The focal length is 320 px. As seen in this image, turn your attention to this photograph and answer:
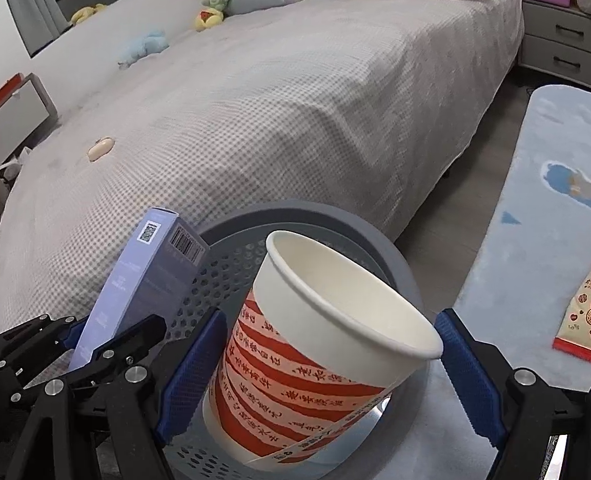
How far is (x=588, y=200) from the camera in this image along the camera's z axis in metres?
0.198

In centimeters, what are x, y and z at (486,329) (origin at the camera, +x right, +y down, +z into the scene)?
(12.6, 6.2, 17.7)

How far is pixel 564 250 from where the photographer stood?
18.4cm

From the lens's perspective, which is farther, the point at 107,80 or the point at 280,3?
the point at 107,80

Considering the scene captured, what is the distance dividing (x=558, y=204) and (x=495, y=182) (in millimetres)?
672

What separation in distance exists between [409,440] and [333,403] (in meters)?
0.116

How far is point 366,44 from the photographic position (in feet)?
1.368

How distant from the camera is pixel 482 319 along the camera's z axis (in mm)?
182

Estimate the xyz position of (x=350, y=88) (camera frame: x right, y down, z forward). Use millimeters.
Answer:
(71, -203, 384)

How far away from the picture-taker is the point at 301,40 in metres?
0.492

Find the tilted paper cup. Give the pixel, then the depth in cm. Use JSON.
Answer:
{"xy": [325, 342], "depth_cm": 7.7}

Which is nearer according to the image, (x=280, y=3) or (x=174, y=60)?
(x=174, y=60)

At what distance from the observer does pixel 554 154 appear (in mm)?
244

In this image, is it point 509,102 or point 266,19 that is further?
point 509,102

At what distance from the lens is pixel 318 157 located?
1.275 ft

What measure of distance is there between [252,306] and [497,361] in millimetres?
76

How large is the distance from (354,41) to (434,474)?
0.544 metres

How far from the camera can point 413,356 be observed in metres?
0.077
